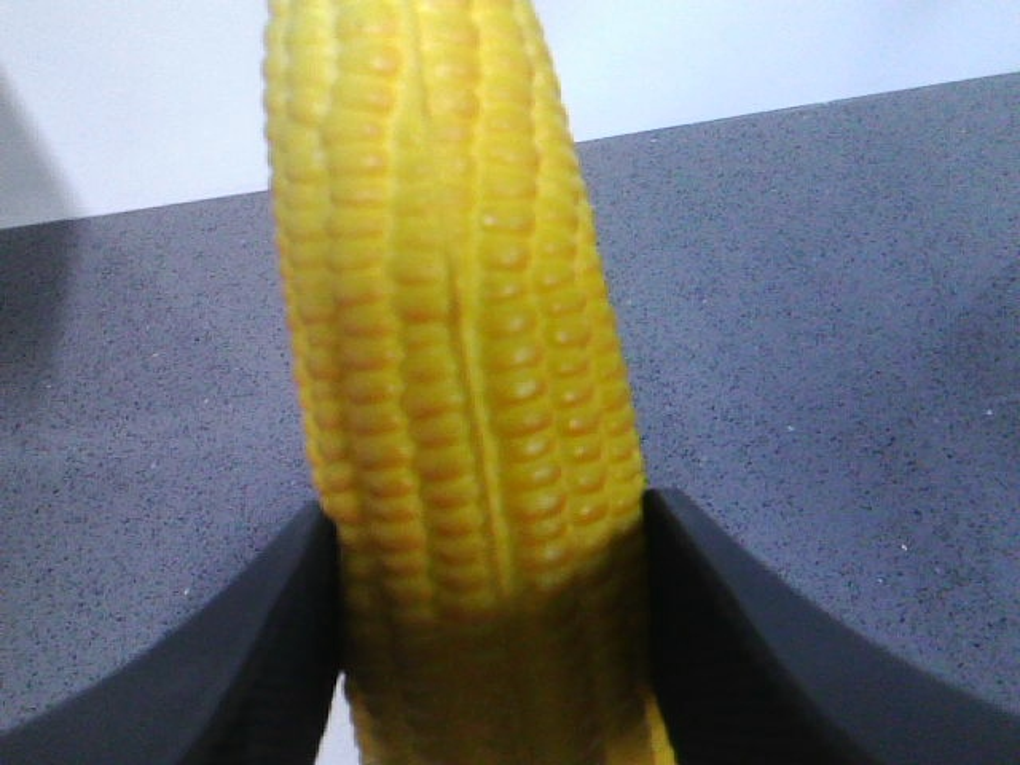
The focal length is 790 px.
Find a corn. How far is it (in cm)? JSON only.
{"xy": [462, 373], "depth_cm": 9.1}
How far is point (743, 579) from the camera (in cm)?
8.5
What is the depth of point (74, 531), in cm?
47.4
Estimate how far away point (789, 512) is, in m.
0.413
